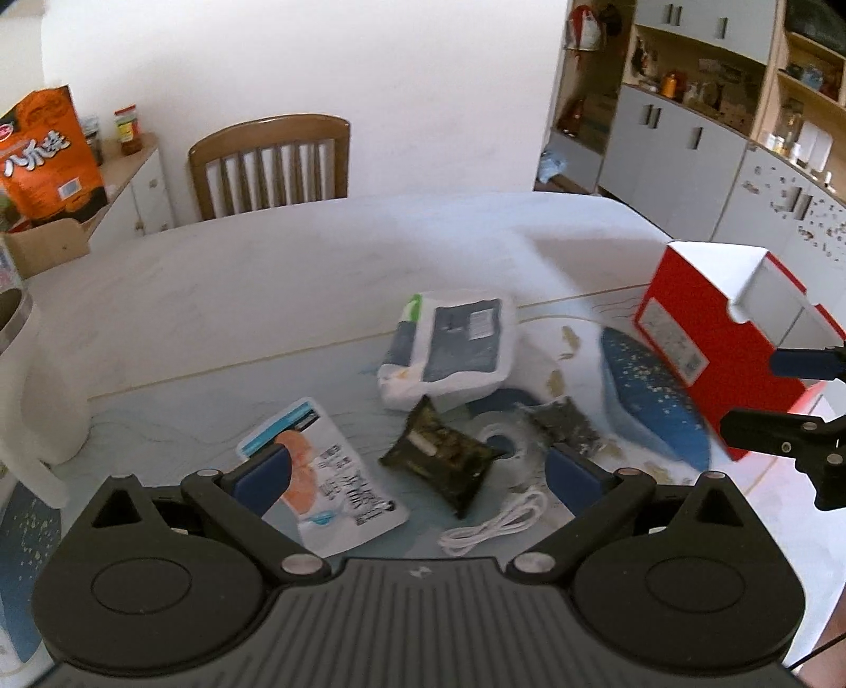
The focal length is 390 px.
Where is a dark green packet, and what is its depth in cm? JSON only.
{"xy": [438, 460], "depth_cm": 24.0}
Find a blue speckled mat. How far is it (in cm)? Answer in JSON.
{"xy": [656, 391], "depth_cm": 33.3}
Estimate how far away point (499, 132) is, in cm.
117.9
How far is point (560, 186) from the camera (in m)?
2.75
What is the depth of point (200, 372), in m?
0.31
